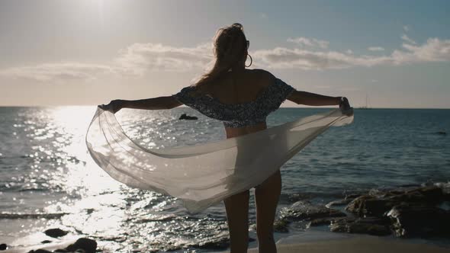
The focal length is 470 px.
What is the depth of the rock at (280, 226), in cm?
942.2
